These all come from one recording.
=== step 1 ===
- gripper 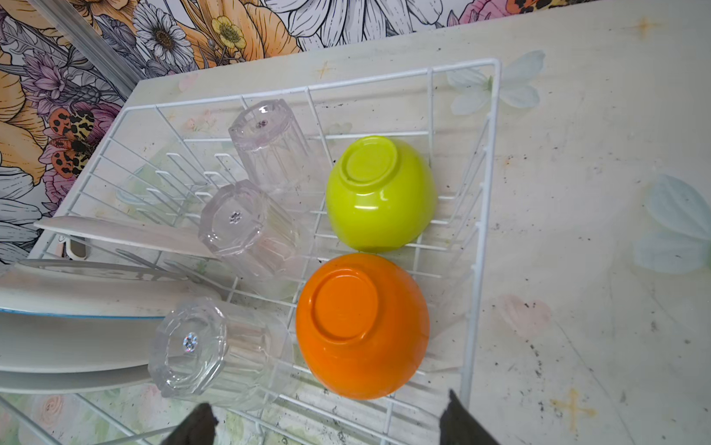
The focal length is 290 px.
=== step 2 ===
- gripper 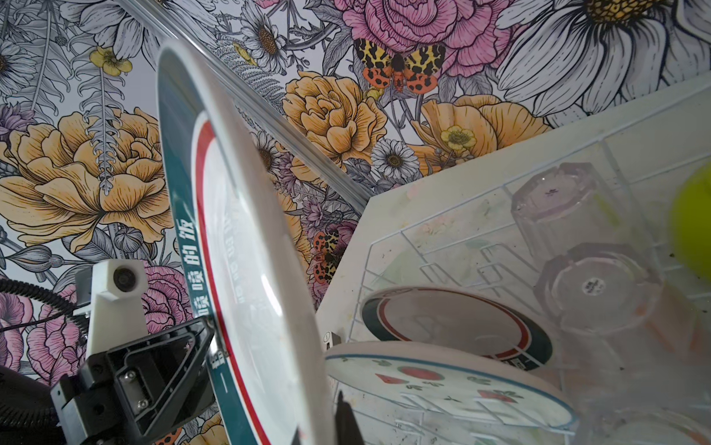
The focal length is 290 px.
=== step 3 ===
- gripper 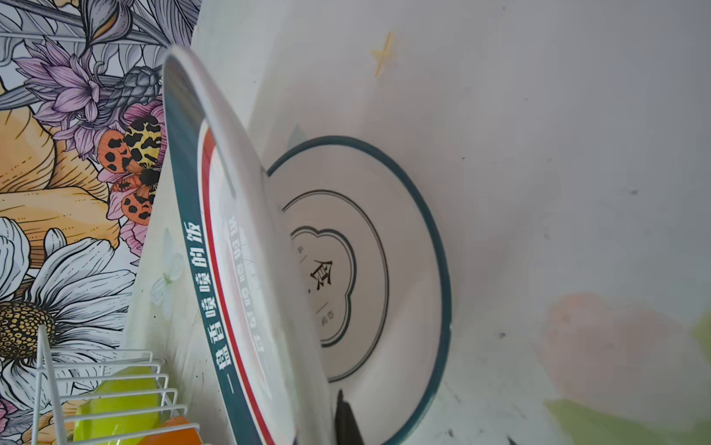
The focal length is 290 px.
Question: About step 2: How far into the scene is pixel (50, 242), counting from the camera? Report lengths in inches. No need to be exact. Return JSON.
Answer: {"estimate_in": 20}

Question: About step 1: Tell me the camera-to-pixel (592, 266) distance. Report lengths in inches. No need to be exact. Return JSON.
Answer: {"estimate_in": 10}

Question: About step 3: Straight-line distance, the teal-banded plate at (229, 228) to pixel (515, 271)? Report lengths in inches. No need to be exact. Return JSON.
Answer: {"estimate_in": 6}

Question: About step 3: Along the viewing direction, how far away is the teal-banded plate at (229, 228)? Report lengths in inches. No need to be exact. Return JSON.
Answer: {"estimate_in": 7}

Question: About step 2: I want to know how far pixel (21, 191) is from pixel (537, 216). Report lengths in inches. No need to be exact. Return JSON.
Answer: {"estimate_in": 32}

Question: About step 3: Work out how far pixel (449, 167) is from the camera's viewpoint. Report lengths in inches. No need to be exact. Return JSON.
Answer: {"estimate_in": 6}

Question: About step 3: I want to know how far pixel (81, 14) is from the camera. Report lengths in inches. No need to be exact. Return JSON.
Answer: {"estimate_in": 12}

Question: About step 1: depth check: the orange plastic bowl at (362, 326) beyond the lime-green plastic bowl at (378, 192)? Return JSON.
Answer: {"estimate": false}

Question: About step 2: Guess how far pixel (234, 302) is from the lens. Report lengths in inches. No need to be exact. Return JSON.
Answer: {"estimate_in": 7}

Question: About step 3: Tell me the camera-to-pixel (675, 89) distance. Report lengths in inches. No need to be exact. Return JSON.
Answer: {"estimate_in": 4}

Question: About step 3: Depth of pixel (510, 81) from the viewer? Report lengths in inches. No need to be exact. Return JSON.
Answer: {"estimate_in": 6}

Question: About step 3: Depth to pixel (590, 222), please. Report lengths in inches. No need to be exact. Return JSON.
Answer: {"estimate_in": 5}

